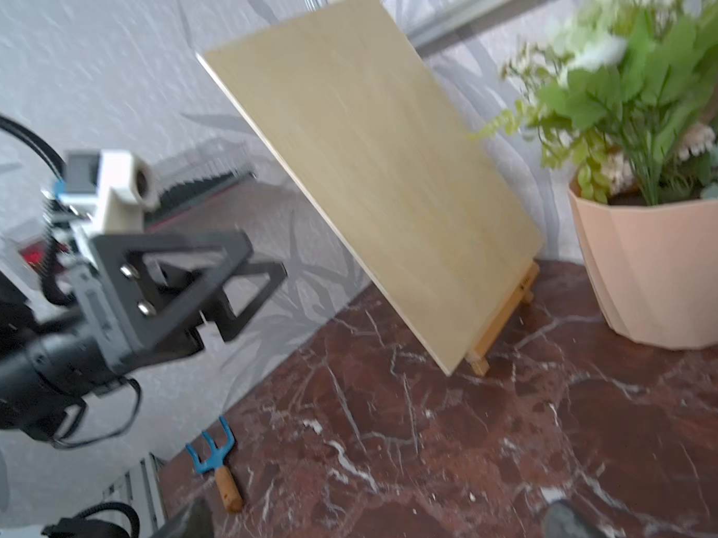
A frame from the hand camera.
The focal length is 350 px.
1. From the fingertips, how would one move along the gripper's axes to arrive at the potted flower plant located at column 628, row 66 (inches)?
8.8 to the right; 5.3 up; 12.3 forward
